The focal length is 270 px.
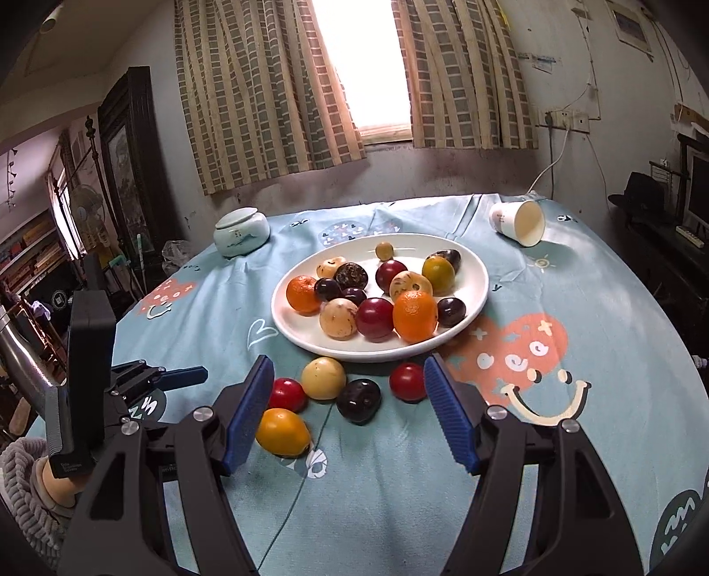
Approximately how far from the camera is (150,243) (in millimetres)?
1356

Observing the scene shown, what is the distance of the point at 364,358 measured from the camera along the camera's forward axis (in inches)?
8.39

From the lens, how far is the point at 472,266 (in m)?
0.308

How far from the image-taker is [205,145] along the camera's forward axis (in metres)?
1.107

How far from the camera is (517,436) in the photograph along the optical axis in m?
0.060

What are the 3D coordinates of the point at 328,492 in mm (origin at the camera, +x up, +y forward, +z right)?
(-140, 150, -15)

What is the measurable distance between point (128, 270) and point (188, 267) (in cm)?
138.8

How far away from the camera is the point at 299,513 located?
0.137 metres

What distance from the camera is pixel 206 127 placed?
1.056m

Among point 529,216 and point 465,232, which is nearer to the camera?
point 529,216

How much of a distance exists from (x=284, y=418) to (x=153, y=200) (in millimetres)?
1695

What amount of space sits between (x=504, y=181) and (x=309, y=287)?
99.2cm

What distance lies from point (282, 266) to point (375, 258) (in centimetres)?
16.7

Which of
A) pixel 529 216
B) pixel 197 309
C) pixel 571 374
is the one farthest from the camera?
pixel 197 309

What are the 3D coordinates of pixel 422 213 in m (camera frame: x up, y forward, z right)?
(0.160, 0.543, 0.149)

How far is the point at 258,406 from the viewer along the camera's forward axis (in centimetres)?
9.4

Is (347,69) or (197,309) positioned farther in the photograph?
(347,69)

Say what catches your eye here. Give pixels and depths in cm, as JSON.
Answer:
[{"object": "dark plum", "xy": [359, 400], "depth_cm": 19.2}, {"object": "lidded ceramic jar", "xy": [241, 231], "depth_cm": 55.1}, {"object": "paper cup", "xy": [518, 221], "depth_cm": 34.4}, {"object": "white plate", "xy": [283, 323], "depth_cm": 27.9}]
